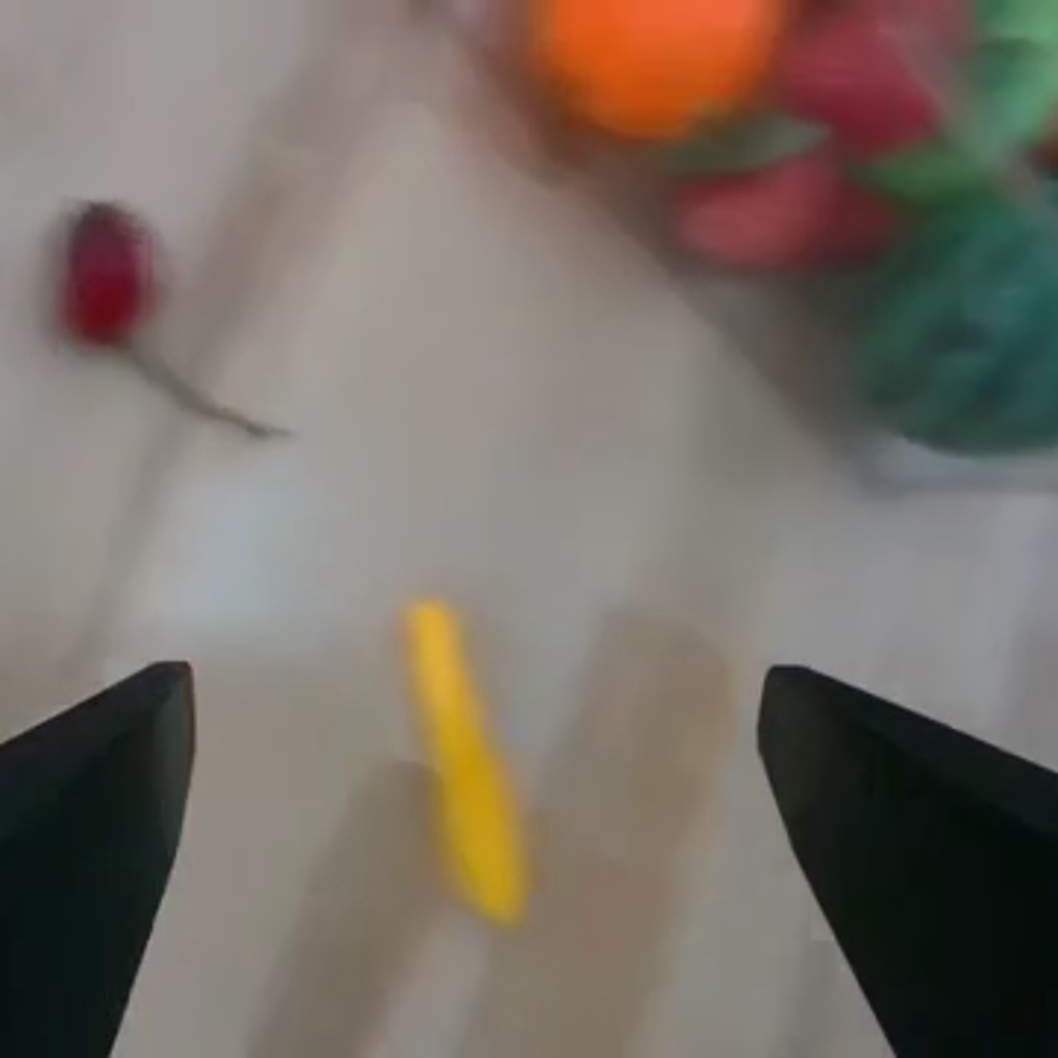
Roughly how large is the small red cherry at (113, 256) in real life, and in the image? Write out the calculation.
Real size ≈ 2.3 cm
Edges: (104, 345), (118, 208)
Size in pixels = √((118 - 104)² + (345 - 208)²) = 138 px
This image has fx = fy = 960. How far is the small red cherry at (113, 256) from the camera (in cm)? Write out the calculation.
Depth = focal length · real size / size in pixels = 960 · 2.3 / 138 = 16.0 cm
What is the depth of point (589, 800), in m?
0.210
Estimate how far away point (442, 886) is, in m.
0.194
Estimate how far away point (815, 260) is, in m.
0.234
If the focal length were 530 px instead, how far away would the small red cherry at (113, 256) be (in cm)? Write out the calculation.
Depth = focal length · real size / size in pixels = 530 · 2.3 / 138 = 8.8 cm
